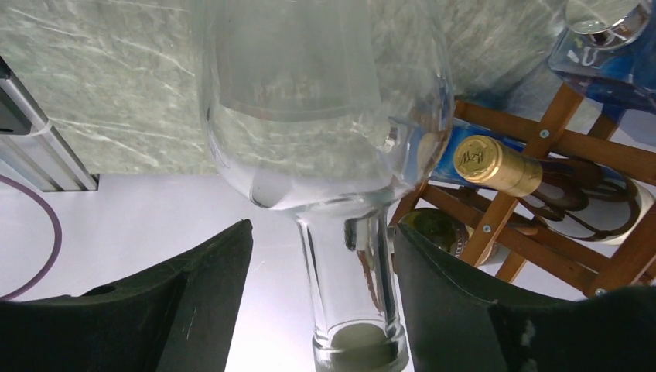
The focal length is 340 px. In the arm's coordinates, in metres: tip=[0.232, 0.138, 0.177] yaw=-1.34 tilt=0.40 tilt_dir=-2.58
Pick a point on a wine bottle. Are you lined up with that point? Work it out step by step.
Wine bottle: pixel (591, 204)
Spot straight below the gripper: (321, 226)
Gap right in the picture ≈ 0.224 m
Gap up in the picture ≈ -0.123 m (measured parallel to the ground, though from here the point appears above the landing spot)
Picture right, in the arm's axes = (cos(yaw), sin(yaw)) = (cos(-1.34), sin(-1.34)) = (0.229, -0.973)
Picture up, in the arm's axes = (-sin(yaw), cos(yaw)) = (0.973, 0.229)
Move = gap right · picture right + gap up · picture up = 0.224 · (0.229, -0.973) + (-0.123) · (0.973, 0.229) = (-0.068, -0.246) m
New position = tip + move = (0.232, 0.138) + (-0.068, -0.246) = (0.164, -0.108) m
Distance to move = √((-0.068)² + (-0.246)²) = 0.255 m
Lined up (within 0.02 m)? 0.255 ≥ 0.02, so no
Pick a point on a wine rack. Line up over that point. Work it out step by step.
Wine rack: pixel (595, 273)
Spot straight below the gripper: (321, 226)
Gap right in the picture ≈ 0.214 m
Gap up in the picture ≈ -0.134 m
Picture right, in the arm's axes = (cos(yaw), sin(yaw)) = (cos(-1.34), sin(-1.34)) = (0.229, -0.973)
Picture up, in the arm's axes = (-sin(yaw), cos(yaw)) = (0.973, 0.229)
Move = gap right · picture right + gap up · picture up = 0.214 · (0.229, -0.973) + (-0.134) · (0.973, 0.229) = (-0.081, -0.239) m
New position = tip + move = (0.232, 0.138) + (-0.081, -0.239) = (0.151, -0.101) m
Distance to move = √((-0.081)² + (-0.239)²) = 0.252 m
Already lined up (within 0.02 m)? 0.252 ≥ 0.02, so no
